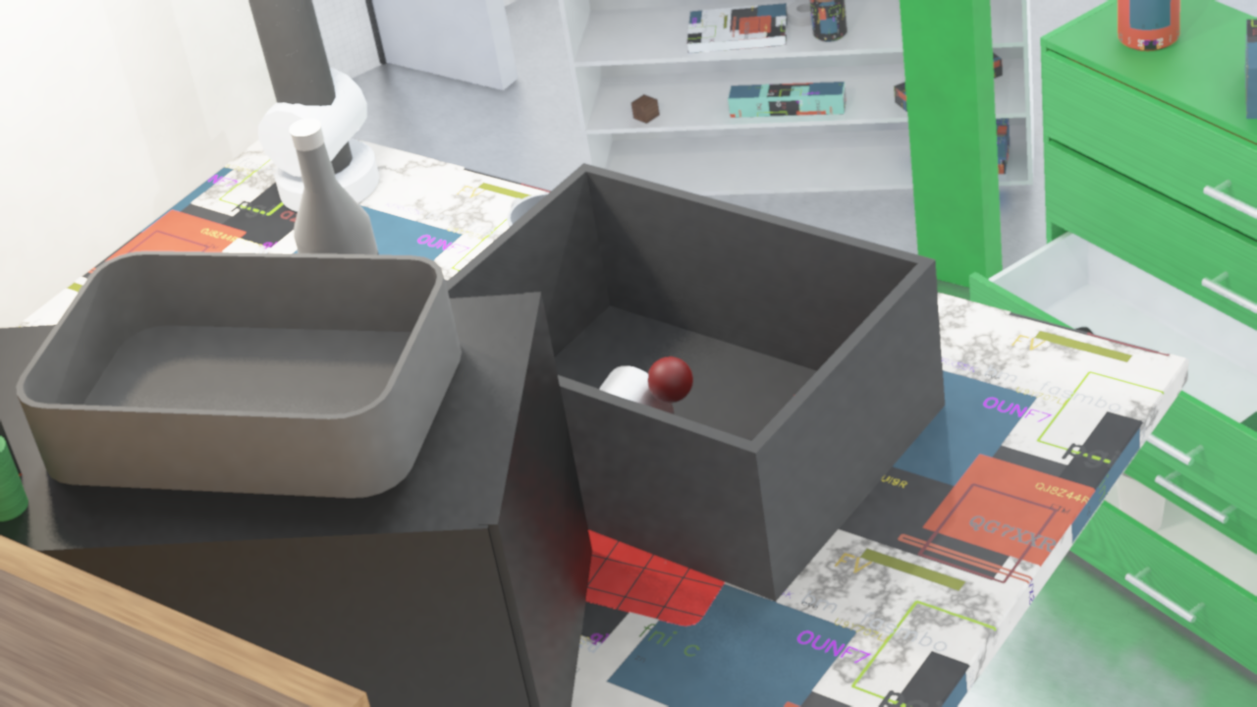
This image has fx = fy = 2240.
From the camera, how far is the bin at (244,362)? Answer in metres. Number only.
1.83
Which is farther out, point (333,81) or the ball at (670,380)?
point (333,81)
What's the distance from my viewpoint to point (645,446)? Answer in metres. Number only.
1.93
Given point (999,234) and point (629,332), return the one farther from the camera.
point (999,234)
What's the depth to point (191,353)? Answer in metres. Number only.
1.86
